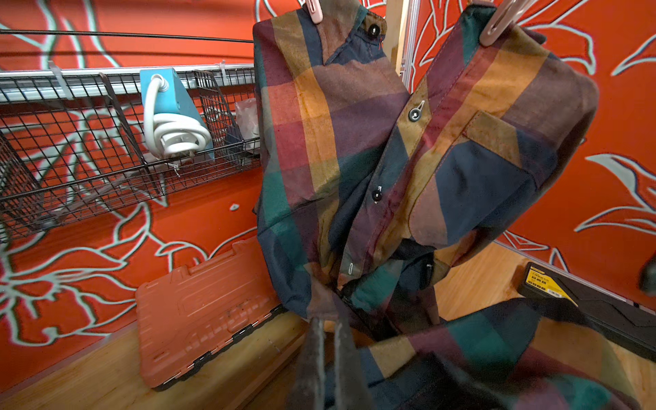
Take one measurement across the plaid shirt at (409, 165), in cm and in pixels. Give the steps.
True span ≈ 29.5 cm
Edges: (263, 165), (564, 165)
Span in the image = 564 − 263 = 301 px
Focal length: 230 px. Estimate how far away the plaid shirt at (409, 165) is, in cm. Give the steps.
Depth = focal length × true span ÷ span in the image = 230 × 29.5 ÷ 301 = 22.5 cm
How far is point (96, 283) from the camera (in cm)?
40.1
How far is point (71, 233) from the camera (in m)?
0.36
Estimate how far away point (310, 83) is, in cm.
26.8
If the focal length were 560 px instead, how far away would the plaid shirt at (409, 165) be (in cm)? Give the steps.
Depth = focal length × true span ÷ span in the image = 560 × 29.5 ÷ 301 = 54.9 cm
